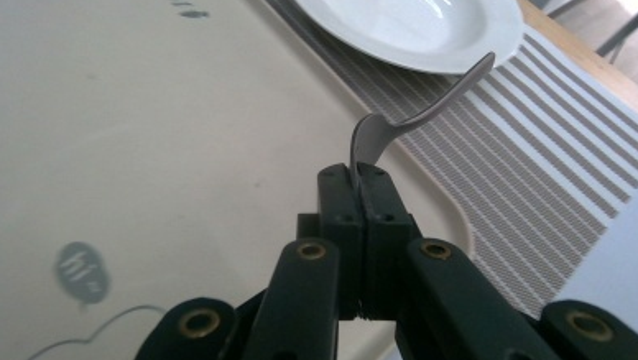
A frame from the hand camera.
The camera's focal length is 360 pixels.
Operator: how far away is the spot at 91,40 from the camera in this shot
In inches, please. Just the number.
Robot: 9.1
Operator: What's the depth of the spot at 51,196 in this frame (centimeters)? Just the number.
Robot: 17.8
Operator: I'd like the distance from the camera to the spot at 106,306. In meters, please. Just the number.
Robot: 0.160
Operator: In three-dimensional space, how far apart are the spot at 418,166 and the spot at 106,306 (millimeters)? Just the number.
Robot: 181
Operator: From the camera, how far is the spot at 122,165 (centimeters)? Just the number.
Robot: 19.4
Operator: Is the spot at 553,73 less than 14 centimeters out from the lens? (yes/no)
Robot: No
